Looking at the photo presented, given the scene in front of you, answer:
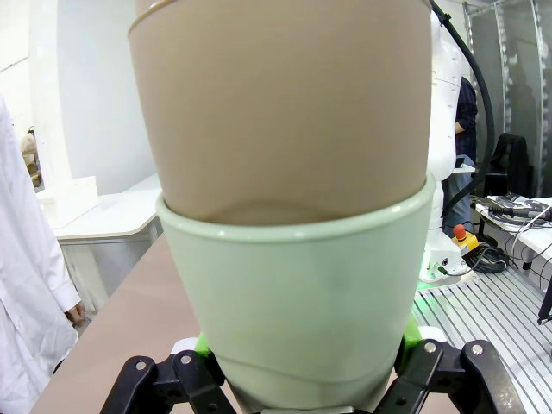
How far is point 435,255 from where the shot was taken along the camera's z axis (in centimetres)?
77.3

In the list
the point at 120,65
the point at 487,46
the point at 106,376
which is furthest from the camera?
the point at 487,46

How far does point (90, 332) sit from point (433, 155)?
0.810 metres

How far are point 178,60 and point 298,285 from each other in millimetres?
54

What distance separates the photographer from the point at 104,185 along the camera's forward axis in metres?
1.987

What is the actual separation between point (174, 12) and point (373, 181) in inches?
2.13

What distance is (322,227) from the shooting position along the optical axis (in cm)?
6.4

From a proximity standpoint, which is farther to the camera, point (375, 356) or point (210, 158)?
point (375, 356)

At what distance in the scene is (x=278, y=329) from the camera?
0.245 feet

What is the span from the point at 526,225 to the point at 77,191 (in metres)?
1.793

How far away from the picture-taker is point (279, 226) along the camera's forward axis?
65mm

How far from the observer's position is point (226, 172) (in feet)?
0.207

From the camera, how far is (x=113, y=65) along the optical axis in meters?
2.051

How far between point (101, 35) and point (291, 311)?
101.58 inches

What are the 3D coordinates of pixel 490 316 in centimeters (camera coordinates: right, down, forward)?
(51.6, 25.1, 60.1)

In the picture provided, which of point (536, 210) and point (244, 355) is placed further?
point (536, 210)

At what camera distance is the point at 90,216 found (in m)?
1.231

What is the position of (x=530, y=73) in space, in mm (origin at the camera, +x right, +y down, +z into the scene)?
(2458, -1350, 2081)

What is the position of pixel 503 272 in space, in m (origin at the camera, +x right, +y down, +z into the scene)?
(0.682, 0.180, 0.754)

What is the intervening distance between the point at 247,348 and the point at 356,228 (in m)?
0.046

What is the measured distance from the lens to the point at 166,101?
6.2 cm

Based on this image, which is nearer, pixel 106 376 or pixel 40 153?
pixel 106 376

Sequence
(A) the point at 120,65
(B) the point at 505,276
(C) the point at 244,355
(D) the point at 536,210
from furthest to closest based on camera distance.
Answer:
1. (A) the point at 120,65
2. (D) the point at 536,210
3. (B) the point at 505,276
4. (C) the point at 244,355
